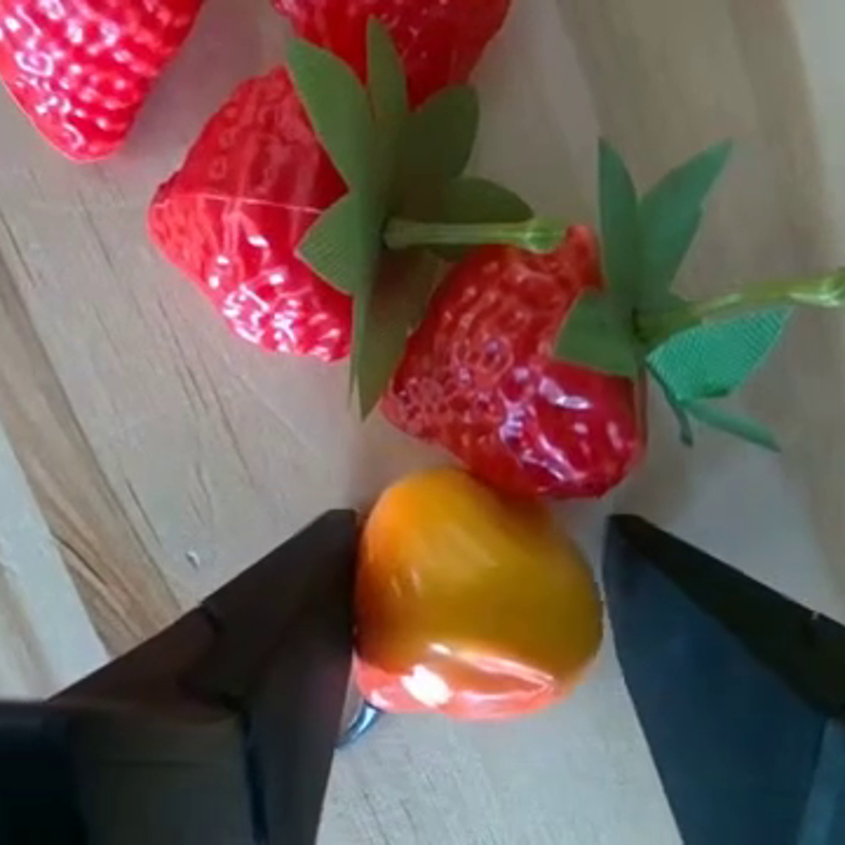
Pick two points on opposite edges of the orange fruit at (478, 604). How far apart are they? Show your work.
Real span ≈ 2.9 cm
Edge pixels: (478, 482), (478, 719)
Apparent span = 719 - 482 = 237 px
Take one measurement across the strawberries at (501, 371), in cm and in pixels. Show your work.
Real span ≈ 2.8 cm
Edge pixels: (467, 257), (539, 493)
Apparent span = sqrt((539 - 467)^2 + (493 - 257)^2) = 247 px
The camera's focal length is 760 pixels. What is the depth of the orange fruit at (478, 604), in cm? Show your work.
Depth = focal length * real span / apparent span = 760 * 2.9 / 237 = 9.3 cm
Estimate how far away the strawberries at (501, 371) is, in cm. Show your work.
Depth = focal length * real span / apparent span = 760 * 2.8 / 247 = 8.6 cm
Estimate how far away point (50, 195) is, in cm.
10.4
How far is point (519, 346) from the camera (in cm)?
8.0
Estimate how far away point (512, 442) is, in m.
0.084
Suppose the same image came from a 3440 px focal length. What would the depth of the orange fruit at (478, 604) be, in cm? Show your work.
Depth = focal length * real span / apparent span = 3440 * 2.9 / 237 = 42.1 cm
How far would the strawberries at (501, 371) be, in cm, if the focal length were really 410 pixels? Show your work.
Depth = focal length * real span / apparent span = 410 * 2.8 / 247 = 4.6 cm
